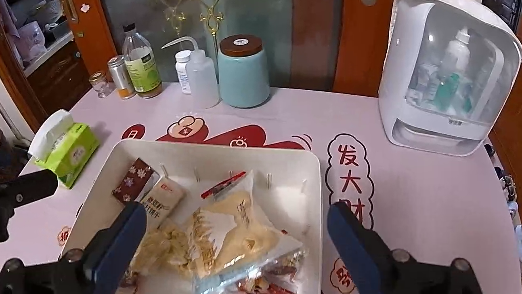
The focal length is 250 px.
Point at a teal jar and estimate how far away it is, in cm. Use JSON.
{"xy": [243, 74], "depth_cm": 47.4}
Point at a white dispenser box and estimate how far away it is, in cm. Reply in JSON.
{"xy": [441, 100], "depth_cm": 32.4}
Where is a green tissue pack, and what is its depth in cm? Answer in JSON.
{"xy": [73, 151], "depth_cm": 41.8}
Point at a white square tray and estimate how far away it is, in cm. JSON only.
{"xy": [292, 206], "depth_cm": 35.9}
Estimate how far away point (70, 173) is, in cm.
41.3
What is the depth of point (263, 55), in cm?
46.9
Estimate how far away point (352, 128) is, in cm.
46.3
